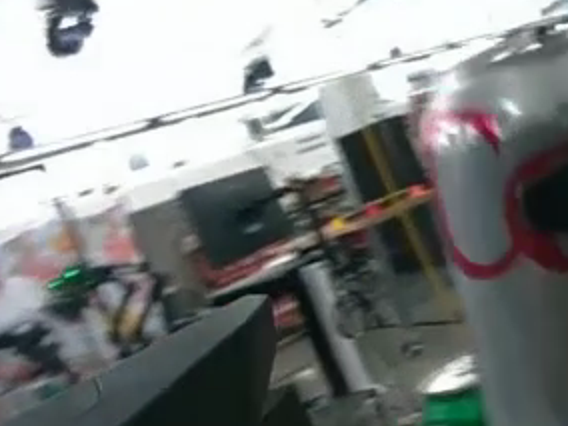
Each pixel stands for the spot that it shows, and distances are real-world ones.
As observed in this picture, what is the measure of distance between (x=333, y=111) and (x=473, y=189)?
5.396 m

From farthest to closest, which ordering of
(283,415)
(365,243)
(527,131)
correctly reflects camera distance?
1. (365,243)
2. (283,415)
3. (527,131)

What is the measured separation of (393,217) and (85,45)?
2.282 m

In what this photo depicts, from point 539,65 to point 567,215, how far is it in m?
0.037

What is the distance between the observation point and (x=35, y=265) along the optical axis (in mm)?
3825

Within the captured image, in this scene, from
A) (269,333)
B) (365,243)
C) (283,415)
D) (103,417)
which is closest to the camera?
(103,417)

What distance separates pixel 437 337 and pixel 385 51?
100.46 inches

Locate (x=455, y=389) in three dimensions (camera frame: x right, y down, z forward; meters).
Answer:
(0.084, 0.087, 0.310)

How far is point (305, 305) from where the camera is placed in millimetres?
3530

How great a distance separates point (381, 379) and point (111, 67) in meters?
2.742

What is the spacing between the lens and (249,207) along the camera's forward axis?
3439 millimetres

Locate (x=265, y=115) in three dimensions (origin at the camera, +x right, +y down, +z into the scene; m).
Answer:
(-0.121, -0.777, 5.295)

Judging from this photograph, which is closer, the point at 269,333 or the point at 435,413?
the point at 269,333

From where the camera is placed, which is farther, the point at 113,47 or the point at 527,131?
the point at 113,47

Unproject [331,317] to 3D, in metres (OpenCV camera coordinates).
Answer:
(0.263, 0.555, 3.493)

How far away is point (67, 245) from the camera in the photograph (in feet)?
12.785

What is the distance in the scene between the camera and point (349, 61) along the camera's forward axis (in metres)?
5.478

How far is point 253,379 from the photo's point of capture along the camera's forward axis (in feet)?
0.325

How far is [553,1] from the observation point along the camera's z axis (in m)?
5.063

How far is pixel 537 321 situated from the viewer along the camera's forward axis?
0.495ft

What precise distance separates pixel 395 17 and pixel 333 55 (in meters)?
0.614

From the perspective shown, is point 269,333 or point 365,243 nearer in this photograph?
point 269,333

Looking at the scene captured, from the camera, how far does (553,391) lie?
0.152 metres
